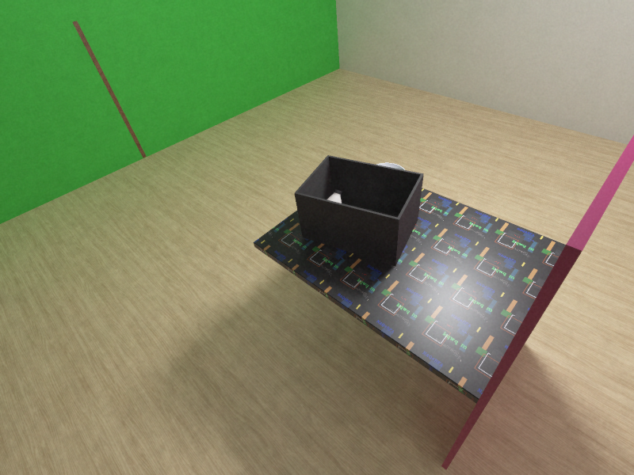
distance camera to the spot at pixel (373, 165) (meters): 1.30
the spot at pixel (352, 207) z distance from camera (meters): 1.14
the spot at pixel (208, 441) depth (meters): 1.48
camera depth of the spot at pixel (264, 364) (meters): 1.70
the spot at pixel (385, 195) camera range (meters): 1.37
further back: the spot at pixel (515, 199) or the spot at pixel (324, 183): spot at pixel (515, 199)
